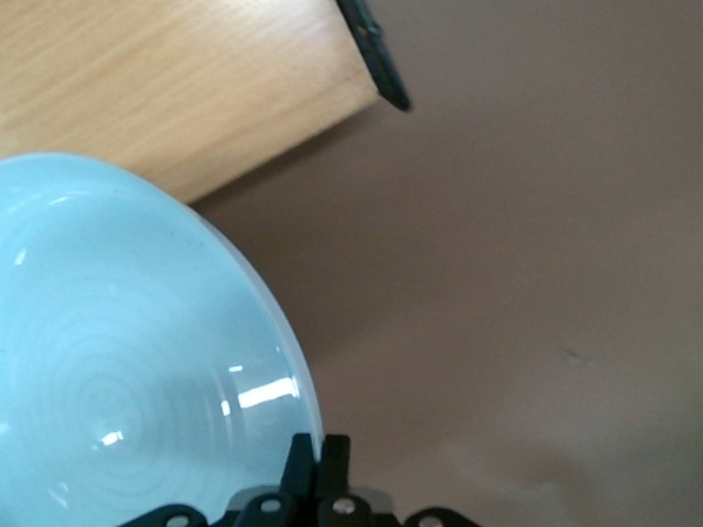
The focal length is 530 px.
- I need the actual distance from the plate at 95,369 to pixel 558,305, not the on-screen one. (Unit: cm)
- 42.2 cm
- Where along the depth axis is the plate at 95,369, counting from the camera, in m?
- 0.200 m
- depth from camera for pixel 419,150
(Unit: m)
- 0.443 m
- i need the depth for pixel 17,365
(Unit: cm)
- 21.0 cm
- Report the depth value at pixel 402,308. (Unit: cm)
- 49.8 cm
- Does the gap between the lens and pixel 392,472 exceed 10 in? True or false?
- True
